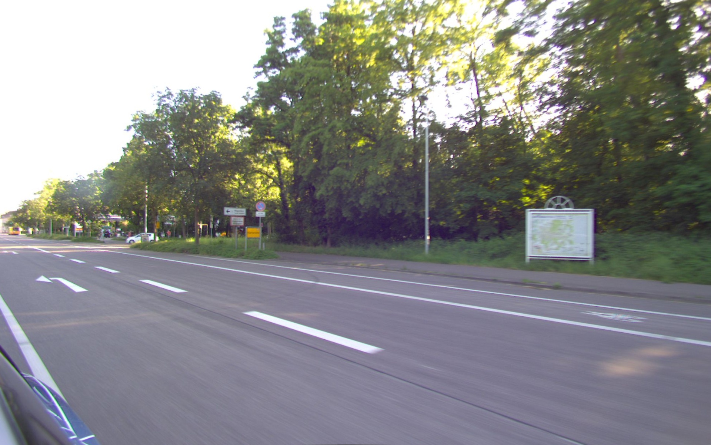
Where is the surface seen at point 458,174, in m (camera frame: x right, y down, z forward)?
(6.31, -2.66, 21.56)

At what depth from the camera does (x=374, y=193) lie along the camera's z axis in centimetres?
2194

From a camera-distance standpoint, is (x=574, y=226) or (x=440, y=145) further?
(x=440, y=145)

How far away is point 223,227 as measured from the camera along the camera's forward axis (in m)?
60.2

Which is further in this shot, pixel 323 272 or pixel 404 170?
pixel 404 170

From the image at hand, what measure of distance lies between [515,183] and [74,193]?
191ft

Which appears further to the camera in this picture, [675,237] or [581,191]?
[581,191]

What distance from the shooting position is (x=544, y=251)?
1563 centimetres

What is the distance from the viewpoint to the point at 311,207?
2751cm

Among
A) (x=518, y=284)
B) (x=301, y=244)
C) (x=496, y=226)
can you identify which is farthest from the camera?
(x=301, y=244)

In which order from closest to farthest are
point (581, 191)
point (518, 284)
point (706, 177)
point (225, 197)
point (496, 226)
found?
1. point (518, 284)
2. point (706, 177)
3. point (581, 191)
4. point (496, 226)
5. point (225, 197)

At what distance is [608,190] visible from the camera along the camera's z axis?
18.3 meters

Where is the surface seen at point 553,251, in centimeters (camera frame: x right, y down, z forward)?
(856, 124, 1552)

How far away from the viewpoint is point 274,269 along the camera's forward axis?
1630 centimetres

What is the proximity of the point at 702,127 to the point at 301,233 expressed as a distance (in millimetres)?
25116

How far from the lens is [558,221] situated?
15489 millimetres

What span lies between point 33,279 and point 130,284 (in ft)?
14.2

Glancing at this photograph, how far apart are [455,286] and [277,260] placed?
12529 mm

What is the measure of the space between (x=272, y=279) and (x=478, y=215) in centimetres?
1797

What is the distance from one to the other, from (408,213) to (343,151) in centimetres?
532

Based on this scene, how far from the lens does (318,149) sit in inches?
898

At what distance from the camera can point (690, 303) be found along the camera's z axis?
8.98 m

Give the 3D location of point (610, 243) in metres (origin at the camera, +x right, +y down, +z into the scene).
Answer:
(10.77, 0.87, 15.25)
